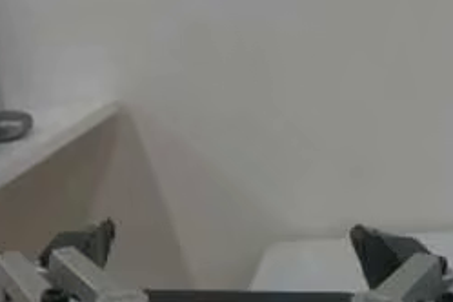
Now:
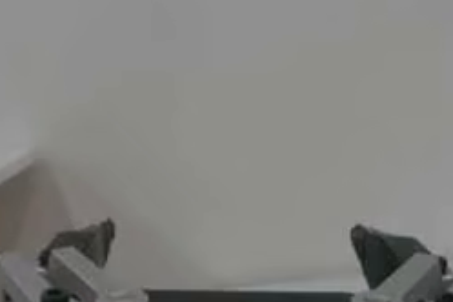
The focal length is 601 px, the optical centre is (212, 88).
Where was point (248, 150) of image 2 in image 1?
[334, 103]
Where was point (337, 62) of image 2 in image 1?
[432, 15]
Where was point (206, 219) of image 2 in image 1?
[288, 171]
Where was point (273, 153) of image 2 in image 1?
[360, 107]
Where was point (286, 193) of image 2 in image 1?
[372, 148]
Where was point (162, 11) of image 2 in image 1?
out of view
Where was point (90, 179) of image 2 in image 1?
[172, 128]
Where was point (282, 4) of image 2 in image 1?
out of view
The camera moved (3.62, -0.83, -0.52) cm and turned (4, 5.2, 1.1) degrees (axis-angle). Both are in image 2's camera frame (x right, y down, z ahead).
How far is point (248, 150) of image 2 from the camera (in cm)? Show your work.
Same point in image 1: (334, 103)
Lens distortion: small
Corrected for the turn = (334, 103) rotated by (-4, -5.2, -1.1) degrees = (279, 143)
Disparity in x = 279 - 248 = 31 px
Pixels from centre = 279 - 212 = 67 px
Depth = (focal length * move right - pixels from centre * move ahead) / disparity = (601 * 3.62 - 67 * (-0.52)) / 31 = (2175.62 - (-34.84)) / 31 = 2210.46 / 31 = 71.3 cm
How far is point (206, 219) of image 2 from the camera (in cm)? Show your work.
Same point in image 1: (288, 171)
Lens distortion: small
Corrected for the turn = (288, 171) rotated by (-4, -5.2, -1.1) degrees = (236, 213)
Disparity in x = 236 - 206 = 30 px
Pixels from centre = 236 - 212 = 24 px
Depth = (focal length * move right - pixels from centre * move ahead) / disparity = (601 * 3.62 - 24 * (-0.52)) / 30 = (2175.62 - (-12.48)) / 30 = 2188.1 / 30 = 72.9 cm
